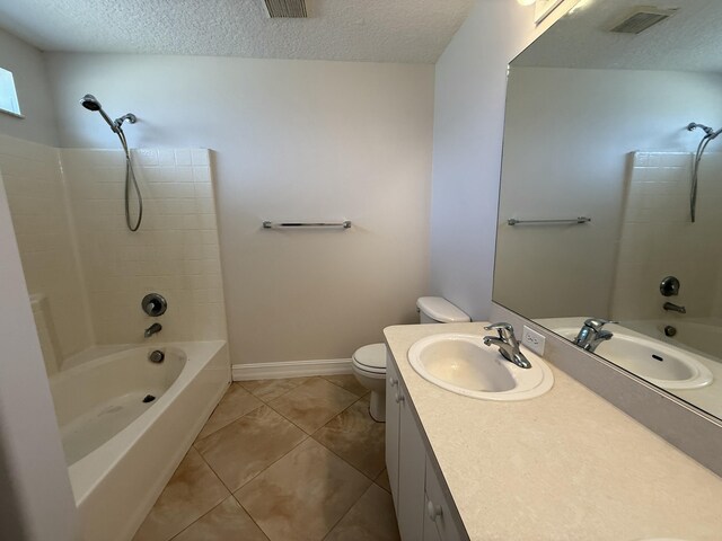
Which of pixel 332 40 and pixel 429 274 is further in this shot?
pixel 429 274

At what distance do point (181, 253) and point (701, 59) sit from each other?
2427 millimetres

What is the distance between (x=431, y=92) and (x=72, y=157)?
243cm

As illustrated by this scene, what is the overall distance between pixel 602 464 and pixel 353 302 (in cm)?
170

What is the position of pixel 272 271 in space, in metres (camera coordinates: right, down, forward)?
(-0.67, 0.00, 2.04)

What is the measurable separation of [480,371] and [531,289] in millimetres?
388

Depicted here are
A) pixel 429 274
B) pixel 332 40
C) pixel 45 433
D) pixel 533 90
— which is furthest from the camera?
pixel 429 274

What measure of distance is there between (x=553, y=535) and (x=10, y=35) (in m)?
3.06

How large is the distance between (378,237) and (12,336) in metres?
1.77

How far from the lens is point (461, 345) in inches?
42.8

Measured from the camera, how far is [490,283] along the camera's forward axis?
1.31 m

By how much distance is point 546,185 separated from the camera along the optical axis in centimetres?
101

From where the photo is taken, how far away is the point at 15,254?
24.8 inches

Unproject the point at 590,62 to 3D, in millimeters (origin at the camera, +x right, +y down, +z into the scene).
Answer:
(693, -629, 818)

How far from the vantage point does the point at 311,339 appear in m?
2.17

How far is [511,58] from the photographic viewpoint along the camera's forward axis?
1.12 m

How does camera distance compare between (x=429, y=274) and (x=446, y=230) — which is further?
(x=429, y=274)

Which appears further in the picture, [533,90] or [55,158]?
[55,158]

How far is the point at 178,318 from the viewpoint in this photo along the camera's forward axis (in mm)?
1979

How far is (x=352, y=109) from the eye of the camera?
1.90 meters

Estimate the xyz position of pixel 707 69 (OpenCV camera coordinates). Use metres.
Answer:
(0.72, -0.42, 0.56)

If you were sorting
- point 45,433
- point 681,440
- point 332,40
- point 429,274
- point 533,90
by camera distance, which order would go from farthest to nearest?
point 429,274 → point 332,40 → point 533,90 → point 45,433 → point 681,440

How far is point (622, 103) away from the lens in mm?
737
